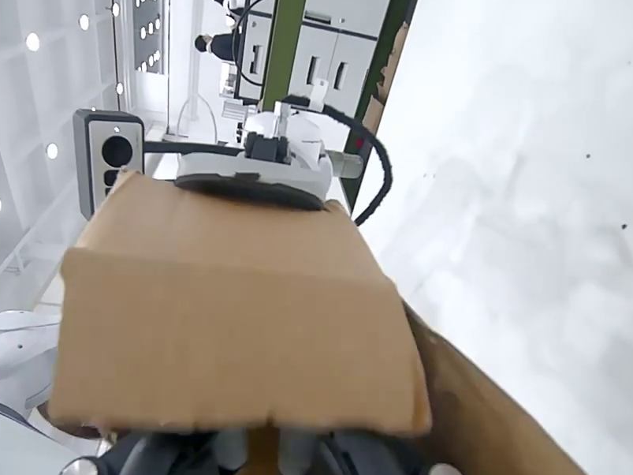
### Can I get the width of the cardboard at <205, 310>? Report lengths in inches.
Maybe 3 inches.

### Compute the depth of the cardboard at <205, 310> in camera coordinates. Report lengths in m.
Maybe 0.09 metres.

